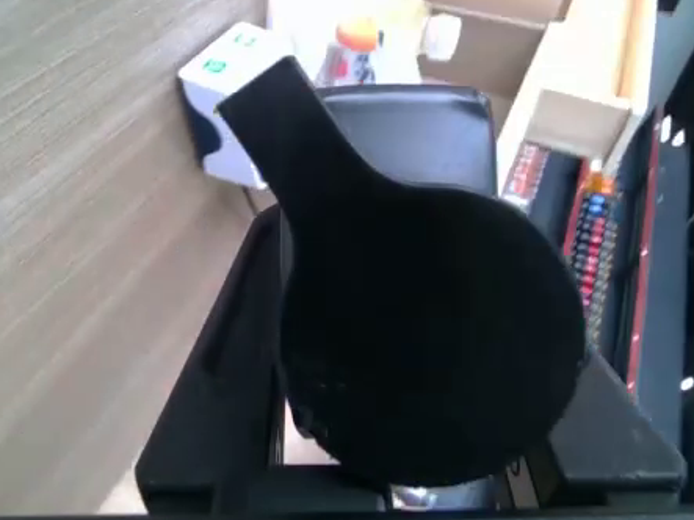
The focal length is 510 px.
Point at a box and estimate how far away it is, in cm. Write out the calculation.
Pixel: (243, 52)
Opposite edges: (213, 176), (240, 21)
Size in pixels = √((240 - 213)² + (176 - 21)²) = 157 px
Real size ≈ 13.7 cm
Distance from the camera = focal length · real size / size in pixels = 510 · 13.7 / 157 = 44.5 cm
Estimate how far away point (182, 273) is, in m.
0.545
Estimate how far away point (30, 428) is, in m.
0.417
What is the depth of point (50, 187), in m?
0.342
